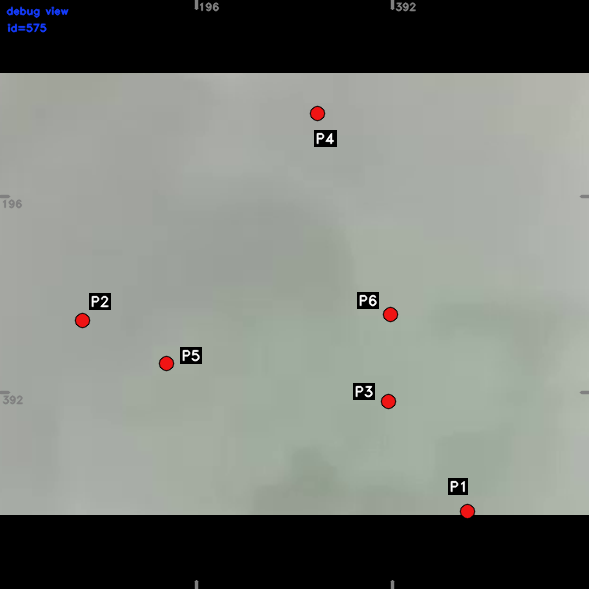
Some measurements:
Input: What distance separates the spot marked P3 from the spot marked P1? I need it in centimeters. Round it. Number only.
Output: 6
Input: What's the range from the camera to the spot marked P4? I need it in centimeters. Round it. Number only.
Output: 29
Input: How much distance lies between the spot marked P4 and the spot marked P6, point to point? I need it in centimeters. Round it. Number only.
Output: 9
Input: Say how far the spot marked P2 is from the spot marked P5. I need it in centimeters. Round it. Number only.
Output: 4
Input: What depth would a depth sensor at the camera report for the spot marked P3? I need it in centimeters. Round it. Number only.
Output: 27
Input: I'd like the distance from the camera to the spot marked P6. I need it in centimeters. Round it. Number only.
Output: 27
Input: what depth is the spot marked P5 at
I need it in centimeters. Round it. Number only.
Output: 26
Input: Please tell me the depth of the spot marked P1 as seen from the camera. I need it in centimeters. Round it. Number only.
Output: 26
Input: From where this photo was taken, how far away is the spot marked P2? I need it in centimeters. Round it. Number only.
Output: 26
